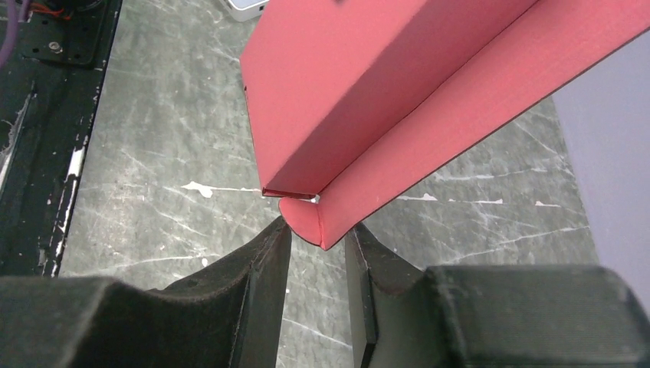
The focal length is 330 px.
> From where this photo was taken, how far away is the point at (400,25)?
Approx. 8.2 centimeters
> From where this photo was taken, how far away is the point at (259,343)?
Approx. 8.4 centimeters
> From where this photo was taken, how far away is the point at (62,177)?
Approx. 34.9 centimeters
